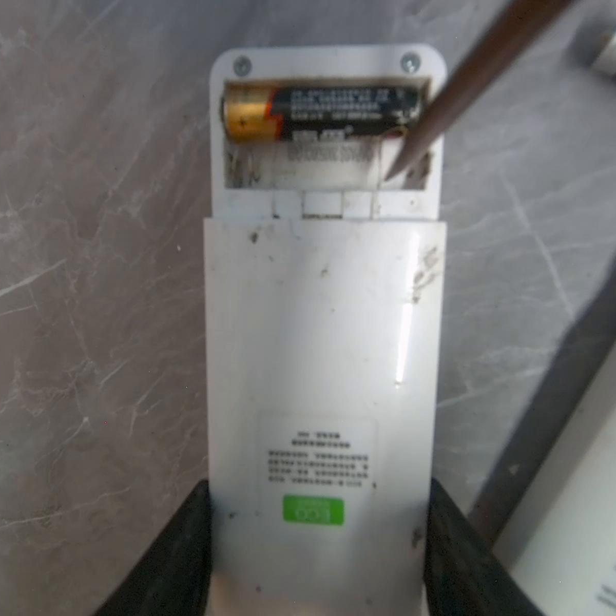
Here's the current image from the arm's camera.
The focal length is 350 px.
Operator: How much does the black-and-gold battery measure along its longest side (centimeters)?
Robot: 4.3 centimeters
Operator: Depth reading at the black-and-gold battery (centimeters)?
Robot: 7.5 centimeters
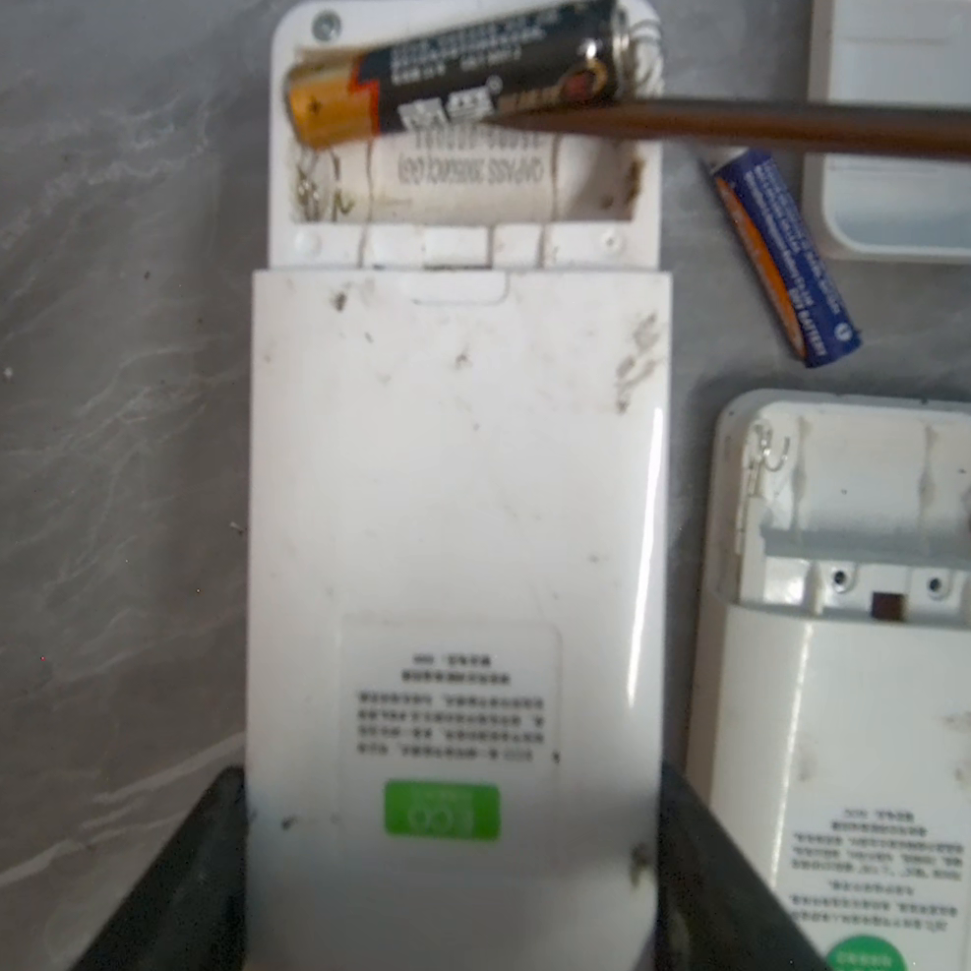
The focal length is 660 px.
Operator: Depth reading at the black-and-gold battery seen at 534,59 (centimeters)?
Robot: 8.3 centimeters
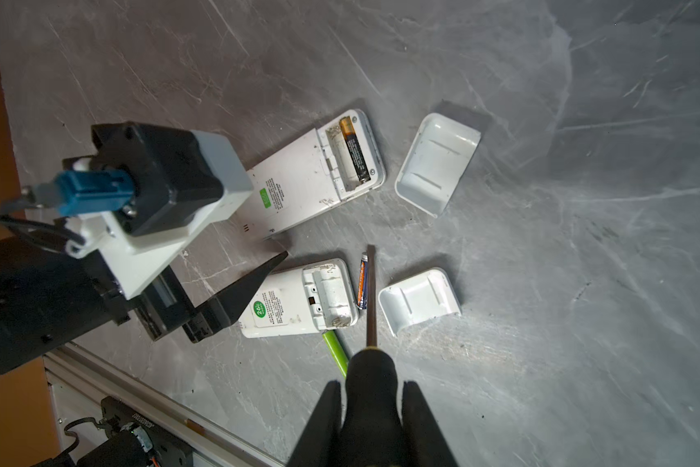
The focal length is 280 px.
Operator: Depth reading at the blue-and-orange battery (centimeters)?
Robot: 21.5 centimeters
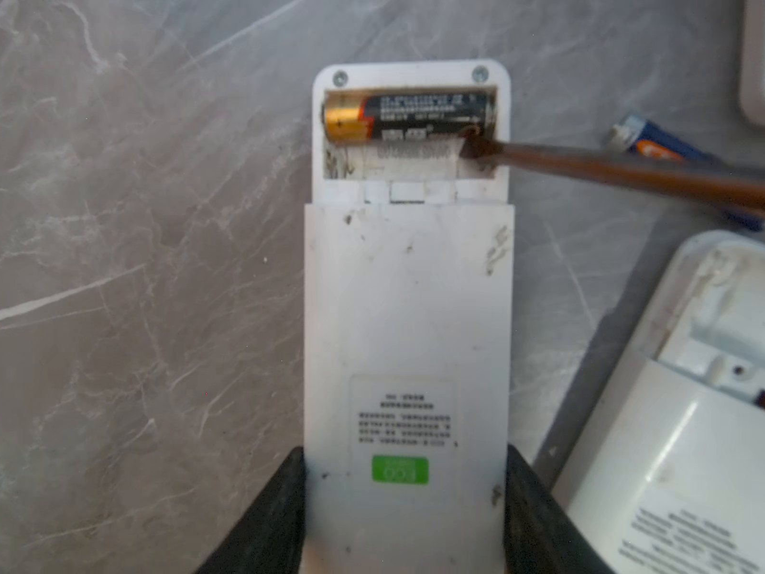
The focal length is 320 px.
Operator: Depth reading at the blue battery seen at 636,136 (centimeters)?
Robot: 8.3 centimeters
